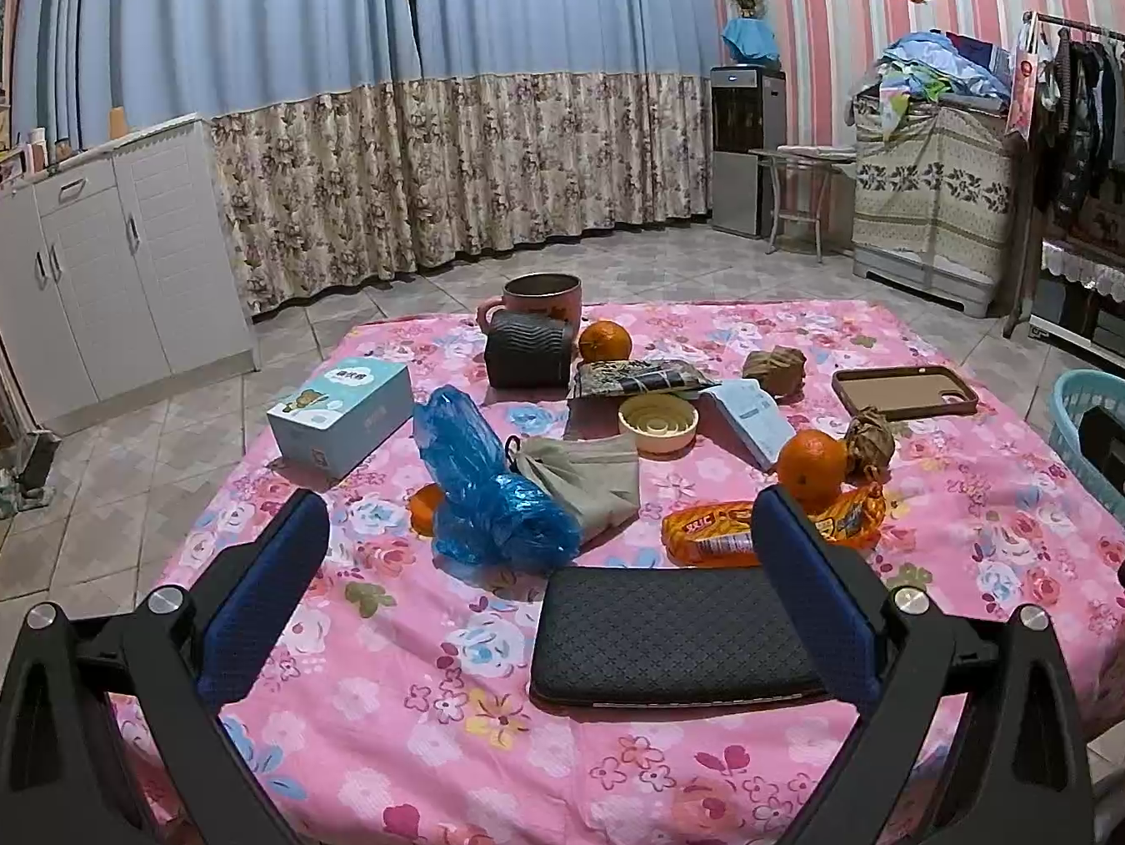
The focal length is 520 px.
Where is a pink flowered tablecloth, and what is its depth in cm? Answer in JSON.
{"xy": [454, 736], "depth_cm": 17.8}
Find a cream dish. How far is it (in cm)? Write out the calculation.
Pixel: (658, 424)
Endpoints: (621, 426), (697, 426)
Size in the image = 697 - 621 = 76 px
Actual size: about 6.0 cm
Depth = focal length * actual size / size in the image = 520 * 6.0 / 76 = 41.1 cm
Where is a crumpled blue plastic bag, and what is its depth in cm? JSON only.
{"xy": [492, 486], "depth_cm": 27.2}
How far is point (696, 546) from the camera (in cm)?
25.5
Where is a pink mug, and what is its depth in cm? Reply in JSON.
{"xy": [542, 299], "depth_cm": 48.6}
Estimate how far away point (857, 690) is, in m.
0.054
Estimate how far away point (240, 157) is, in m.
1.849
